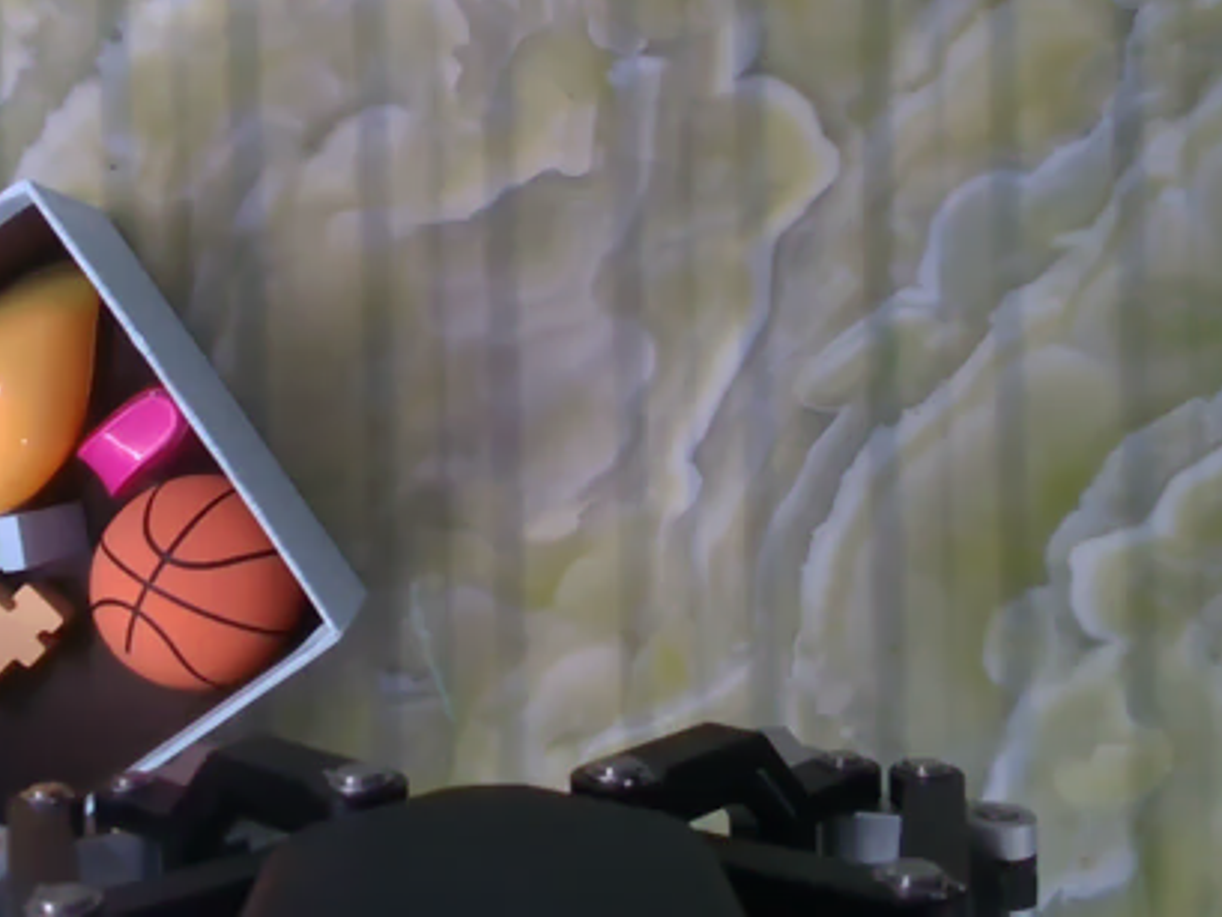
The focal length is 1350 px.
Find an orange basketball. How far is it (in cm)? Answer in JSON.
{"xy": [195, 589], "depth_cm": 36.1}
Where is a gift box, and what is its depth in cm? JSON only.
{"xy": [70, 724], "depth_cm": 41.8}
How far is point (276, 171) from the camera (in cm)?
42.2
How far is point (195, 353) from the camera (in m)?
0.410
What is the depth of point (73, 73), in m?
0.421
